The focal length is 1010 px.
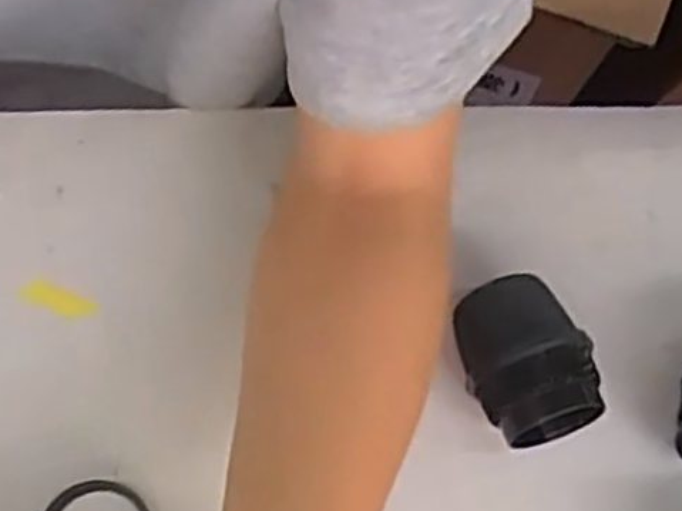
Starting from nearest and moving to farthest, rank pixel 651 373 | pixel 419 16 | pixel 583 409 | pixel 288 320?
1. pixel 419 16
2. pixel 288 320
3. pixel 583 409
4. pixel 651 373

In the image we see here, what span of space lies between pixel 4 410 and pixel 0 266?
0.196ft

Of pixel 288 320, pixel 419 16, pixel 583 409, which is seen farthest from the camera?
pixel 583 409

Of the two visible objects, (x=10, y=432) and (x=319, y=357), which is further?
(x=10, y=432)

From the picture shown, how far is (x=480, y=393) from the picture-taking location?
15.55 inches

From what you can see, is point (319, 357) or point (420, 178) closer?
point (319, 357)

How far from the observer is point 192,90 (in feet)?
1.422

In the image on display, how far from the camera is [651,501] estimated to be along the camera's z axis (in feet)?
1.336

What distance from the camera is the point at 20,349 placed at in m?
0.406

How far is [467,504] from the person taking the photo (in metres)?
0.393

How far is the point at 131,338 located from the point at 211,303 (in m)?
0.036

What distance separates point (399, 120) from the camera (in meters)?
0.337

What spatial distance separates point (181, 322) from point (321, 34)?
148mm

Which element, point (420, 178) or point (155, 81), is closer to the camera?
point (420, 178)

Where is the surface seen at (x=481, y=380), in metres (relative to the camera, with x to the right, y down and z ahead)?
(0.054, 0.048, 0.393)

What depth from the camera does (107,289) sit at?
419mm

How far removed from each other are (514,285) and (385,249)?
8.0cm

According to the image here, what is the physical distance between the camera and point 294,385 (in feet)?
1.070

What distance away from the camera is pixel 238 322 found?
0.416 metres

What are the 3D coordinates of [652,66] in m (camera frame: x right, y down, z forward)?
(0.267, -0.163, 0.885)

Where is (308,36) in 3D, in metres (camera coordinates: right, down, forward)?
(-0.011, -0.072, 0.332)

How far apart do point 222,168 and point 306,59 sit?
0.104m

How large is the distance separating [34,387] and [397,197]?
0.550 feet
